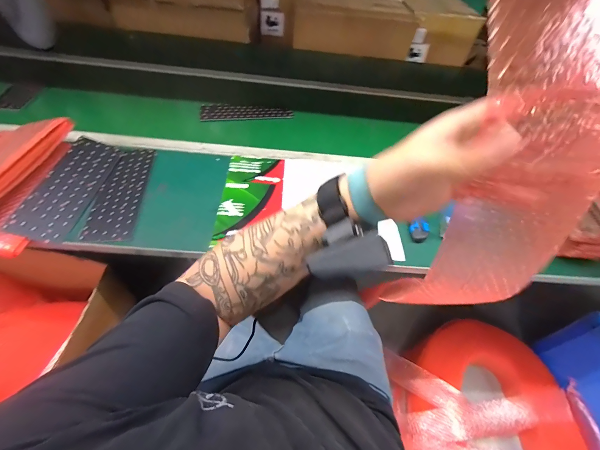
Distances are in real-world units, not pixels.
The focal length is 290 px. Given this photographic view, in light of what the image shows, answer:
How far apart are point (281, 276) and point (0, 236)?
55.7 cm

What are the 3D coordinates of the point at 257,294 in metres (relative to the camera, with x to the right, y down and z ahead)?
(-0.046, 0.076, 0.318)

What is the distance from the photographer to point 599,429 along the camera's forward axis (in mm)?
940

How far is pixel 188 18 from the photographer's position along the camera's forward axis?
1167 mm

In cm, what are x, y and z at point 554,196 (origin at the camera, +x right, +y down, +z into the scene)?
(20.0, -2.3, 23.1)

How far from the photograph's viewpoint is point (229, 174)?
2.343 ft

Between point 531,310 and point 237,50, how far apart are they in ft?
5.980

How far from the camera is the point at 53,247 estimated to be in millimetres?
554

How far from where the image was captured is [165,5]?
114.2 centimetres

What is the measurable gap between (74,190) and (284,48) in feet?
4.805

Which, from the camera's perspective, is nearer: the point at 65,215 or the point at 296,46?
the point at 65,215

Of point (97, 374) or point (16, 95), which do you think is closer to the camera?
point (97, 374)

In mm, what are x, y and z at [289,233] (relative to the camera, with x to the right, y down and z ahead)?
(-10, 8, 286)

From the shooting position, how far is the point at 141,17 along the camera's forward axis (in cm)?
121.7

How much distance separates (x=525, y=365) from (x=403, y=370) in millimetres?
442

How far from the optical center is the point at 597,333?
99.7 cm

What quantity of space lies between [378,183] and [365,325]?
453 mm

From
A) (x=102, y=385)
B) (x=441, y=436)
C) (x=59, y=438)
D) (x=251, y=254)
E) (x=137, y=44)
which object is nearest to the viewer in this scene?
(x=59, y=438)

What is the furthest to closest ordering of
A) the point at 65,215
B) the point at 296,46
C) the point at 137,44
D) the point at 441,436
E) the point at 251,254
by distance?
1. the point at 296,46
2. the point at 137,44
3. the point at 441,436
4. the point at 65,215
5. the point at 251,254

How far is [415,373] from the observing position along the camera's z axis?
110.7 centimetres

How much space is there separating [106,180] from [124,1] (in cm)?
93.1

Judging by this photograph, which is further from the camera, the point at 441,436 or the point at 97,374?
the point at 441,436

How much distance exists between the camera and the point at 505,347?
112.0 cm
